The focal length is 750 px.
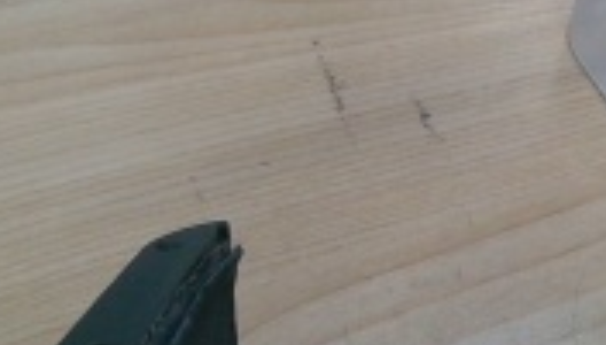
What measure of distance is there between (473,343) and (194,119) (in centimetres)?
9.8

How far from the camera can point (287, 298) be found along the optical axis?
0.572 feet

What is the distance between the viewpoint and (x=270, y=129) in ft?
0.68

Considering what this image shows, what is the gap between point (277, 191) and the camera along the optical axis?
193mm

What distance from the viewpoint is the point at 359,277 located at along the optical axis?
176 millimetres

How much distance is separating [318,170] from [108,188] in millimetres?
54

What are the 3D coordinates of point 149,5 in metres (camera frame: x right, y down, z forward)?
(-0.046, -0.051, 0.240)

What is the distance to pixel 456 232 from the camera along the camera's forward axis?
0.594ft

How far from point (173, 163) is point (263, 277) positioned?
0.142 feet

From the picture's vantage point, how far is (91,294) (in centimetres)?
17.9

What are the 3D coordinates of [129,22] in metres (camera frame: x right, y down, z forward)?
(-0.052, -0.045, 0.236)

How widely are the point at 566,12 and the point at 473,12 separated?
2.9 centimetres

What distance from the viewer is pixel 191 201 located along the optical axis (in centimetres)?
19.3

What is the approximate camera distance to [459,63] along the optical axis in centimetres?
21.6

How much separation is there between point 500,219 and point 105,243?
3.85 inches

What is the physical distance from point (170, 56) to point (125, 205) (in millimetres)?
53

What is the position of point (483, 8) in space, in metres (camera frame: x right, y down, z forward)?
(0.056, -0.050, 0.230)

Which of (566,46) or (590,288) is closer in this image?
(590,288)

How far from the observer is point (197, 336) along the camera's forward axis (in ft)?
0.28
